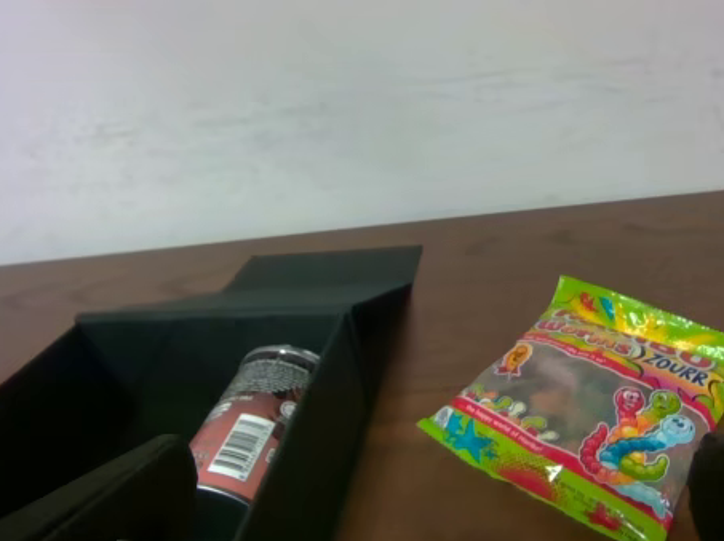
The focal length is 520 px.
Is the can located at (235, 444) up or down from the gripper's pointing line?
In the tool frame, pointing straight at the can located at (235, 444) requires the gripper to move down.
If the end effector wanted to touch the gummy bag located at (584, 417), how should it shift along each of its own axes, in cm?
You'd move 8.2 cm right, 11.6 cm down and 16.1 cm forward.
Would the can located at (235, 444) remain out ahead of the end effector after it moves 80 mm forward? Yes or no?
Yes
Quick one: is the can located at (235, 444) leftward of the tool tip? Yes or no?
Yes
